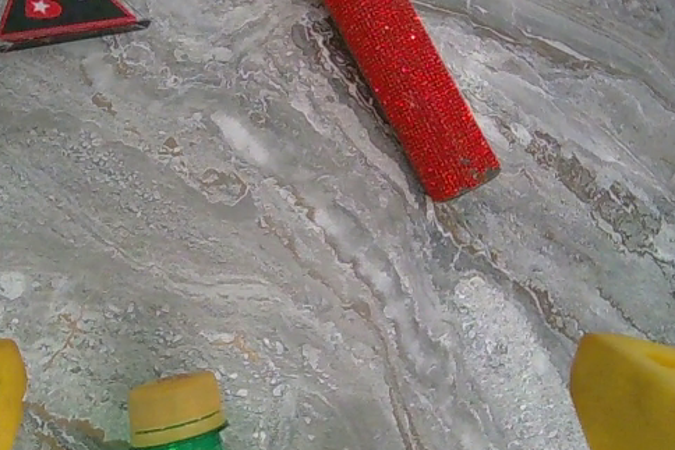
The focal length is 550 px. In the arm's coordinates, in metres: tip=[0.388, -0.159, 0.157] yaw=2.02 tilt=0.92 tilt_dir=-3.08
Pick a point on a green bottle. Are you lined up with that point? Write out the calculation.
Green bottle: pixel (176, 415)
Spot straight below the gripper: (159, 376)
Error right in the image ≈ 0.005 m
Error up in the image ≈ -0.012 m
Image right, in the arm's axes = (cos(yaw), sin(yaw)) = (cos(2.02), sin(2.02)) = (-0.434, 0.901)
Image up, in the arm's axes = (-sin(yaw), cos(yaw)) = (-0.901, -0.434)
Move = error right * image right + error up * image up = 0.005 * (-0.434, 0.901) + (-0.012) * (-0.901, -0.434) = (0.009, 0.010) m
New position = tip + move = (0.388, -0.159) + (0.009, 0.010) = (0.397, -0.149) m
Distance to move = sqrt(0.009^2 + 0.010^2) = 0.013 m
Lined up (within 0.02 m)? 0.013 < 0.02, so yes
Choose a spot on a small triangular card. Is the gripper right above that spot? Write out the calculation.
Small triangular card: pixel (55, 2)
Spot straight below the gripper: (159, 376)
Error right in the image ≈ -0.052 m
Error up in the image ≈ 0.150 m
Image right, in the arm's axes = (cos(yaw), sin(yaw)) = (cos(2.02), sin(2.02)) = (-0.434, 0.901)
Image up, in the arm's axes = (-sin(yaw), cos(yaw)) = (-0.901, -0.434)
Move = error right * image right + error up * image up = -0.052 * (-0.434, 0.901) + 0.150 * (-0.901, -0.434) = (-0.113, -0.112) m
New position = tip + move = (0.388, -0.159) + (-0.113, -0.112) = (0.275, -0.271) m
Distance to move = sqrt((-0.113)^2 + (-0.112)^2) = 0.159 m
Lined up (within 0.02 m)? 0.159 >= 0.02, so no
